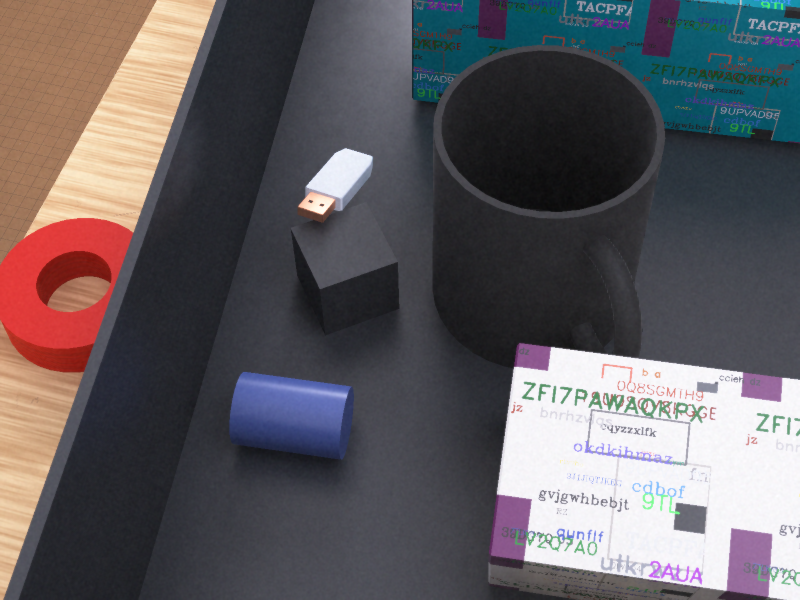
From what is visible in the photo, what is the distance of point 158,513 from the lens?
0.514m

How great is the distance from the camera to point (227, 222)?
563 mm

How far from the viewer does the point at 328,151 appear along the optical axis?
626mm

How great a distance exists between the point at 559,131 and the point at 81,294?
0.721 feet

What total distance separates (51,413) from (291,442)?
10.8 centimetres

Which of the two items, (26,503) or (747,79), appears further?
(747,79)

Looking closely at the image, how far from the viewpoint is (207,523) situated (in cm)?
51.9

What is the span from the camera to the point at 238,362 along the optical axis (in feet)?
1.839

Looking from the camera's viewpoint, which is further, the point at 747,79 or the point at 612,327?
the point at 747,79

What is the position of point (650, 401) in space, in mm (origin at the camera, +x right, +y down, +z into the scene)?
(85, 34, 451)

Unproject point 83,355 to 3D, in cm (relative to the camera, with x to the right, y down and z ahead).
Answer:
(-13.2, 2.3, 55.3)

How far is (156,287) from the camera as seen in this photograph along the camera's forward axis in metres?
0.473

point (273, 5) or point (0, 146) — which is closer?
point (273, 5)

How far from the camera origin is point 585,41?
0.592 m

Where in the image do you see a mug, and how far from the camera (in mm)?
(544, 161), 572 mm

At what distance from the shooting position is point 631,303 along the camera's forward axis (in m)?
0.475

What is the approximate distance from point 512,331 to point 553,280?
0.131 feet

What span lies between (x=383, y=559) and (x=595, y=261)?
5.51 inches
